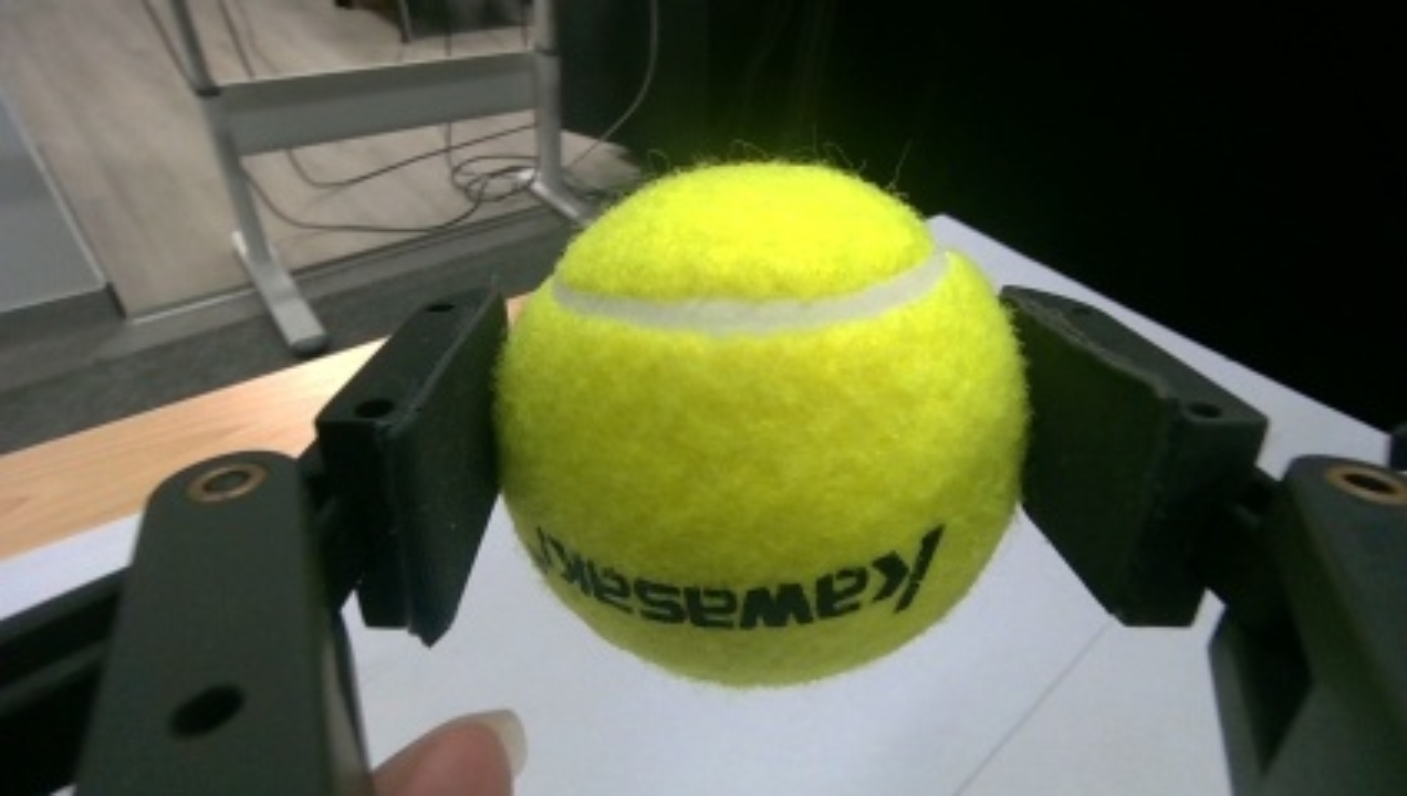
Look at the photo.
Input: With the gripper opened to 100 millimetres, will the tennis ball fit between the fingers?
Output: Yes
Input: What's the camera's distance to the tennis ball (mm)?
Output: Around 78 millimetres
